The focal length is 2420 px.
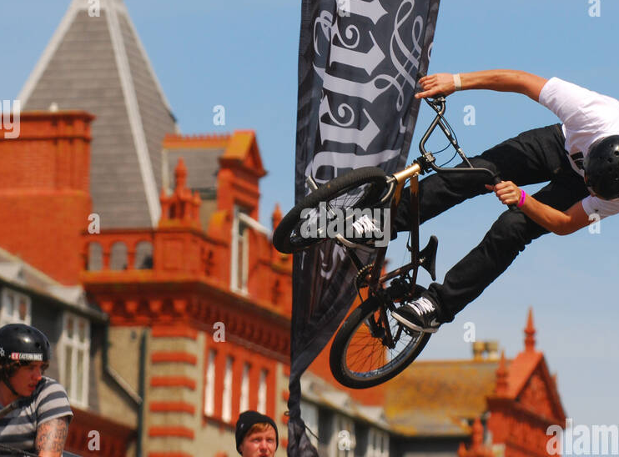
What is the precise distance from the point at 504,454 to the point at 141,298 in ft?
76.7

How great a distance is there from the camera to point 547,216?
47.1 ft

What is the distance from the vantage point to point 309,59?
57.3 ft

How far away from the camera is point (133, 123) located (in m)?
61.6

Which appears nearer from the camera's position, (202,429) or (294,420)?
(294,420)

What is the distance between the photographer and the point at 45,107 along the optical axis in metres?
62.3

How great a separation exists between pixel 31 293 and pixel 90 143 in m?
7.36

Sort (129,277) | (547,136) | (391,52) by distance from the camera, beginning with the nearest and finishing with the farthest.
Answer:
(547,136) < (391,52) < (129,277)

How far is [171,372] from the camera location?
193 feet

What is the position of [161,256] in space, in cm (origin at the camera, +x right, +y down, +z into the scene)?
(-362, 68, 5915)

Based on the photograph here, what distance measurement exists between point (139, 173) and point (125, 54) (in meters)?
4.31

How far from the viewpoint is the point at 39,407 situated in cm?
1253

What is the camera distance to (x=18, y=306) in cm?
5389

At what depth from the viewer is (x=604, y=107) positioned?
14.2 m

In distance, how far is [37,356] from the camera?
12459 mm

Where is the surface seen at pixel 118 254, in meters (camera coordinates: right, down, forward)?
(-4.70, 0.65, 59.73)

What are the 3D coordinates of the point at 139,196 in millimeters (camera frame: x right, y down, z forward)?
(-4220, -798, 60212)

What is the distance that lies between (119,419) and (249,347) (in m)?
5.98

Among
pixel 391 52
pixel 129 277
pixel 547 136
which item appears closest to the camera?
pixel 547 136

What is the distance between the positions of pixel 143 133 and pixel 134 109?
2.28 ft

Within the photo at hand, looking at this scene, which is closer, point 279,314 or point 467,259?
point 467,259

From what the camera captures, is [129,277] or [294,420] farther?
[129,277]

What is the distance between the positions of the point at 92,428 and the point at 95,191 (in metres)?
6.95
